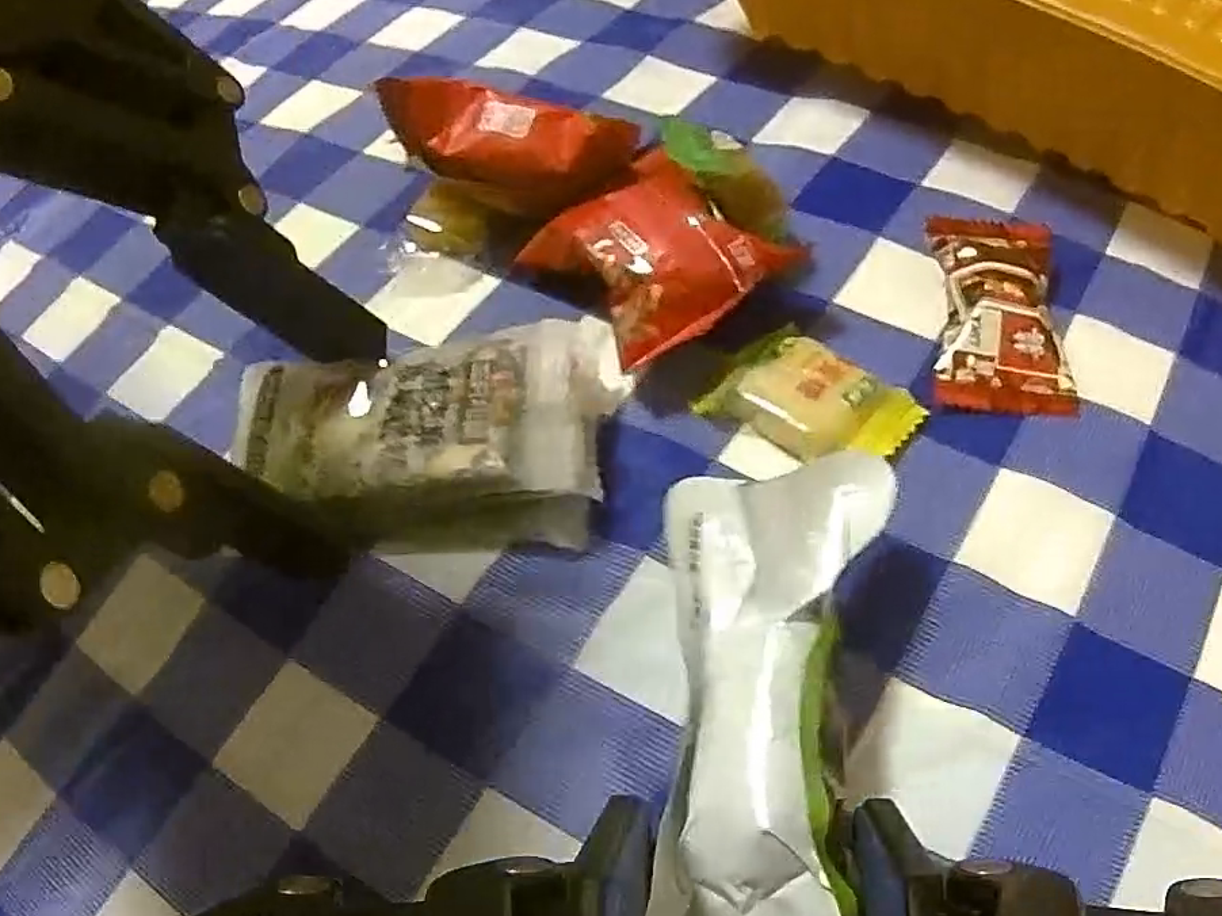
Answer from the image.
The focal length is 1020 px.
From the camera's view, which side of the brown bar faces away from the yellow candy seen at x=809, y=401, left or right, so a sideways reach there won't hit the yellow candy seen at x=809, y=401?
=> right
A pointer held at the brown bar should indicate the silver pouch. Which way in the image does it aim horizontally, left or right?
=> left
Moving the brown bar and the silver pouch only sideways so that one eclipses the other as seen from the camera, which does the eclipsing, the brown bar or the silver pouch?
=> the silver pouch
